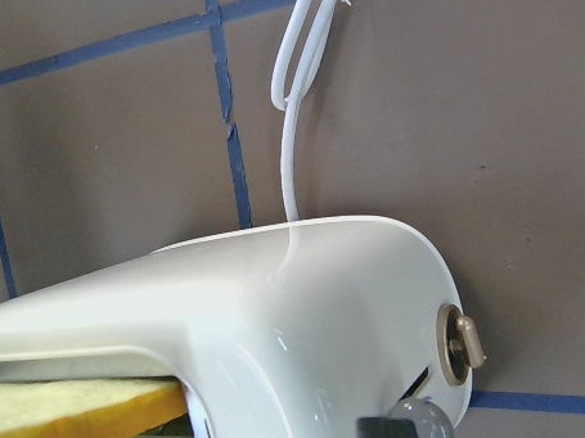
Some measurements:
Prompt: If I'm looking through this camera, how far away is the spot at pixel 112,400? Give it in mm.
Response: About 205 mm.

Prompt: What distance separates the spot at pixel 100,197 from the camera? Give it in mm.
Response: About 442 mm from the camera.

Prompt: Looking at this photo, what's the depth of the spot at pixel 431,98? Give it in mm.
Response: Its depth is about 311 mm.

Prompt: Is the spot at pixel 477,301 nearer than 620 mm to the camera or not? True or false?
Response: True.

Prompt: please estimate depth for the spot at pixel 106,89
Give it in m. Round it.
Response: Looks like 0.42 m.

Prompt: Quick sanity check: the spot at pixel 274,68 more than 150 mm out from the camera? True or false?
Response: True.

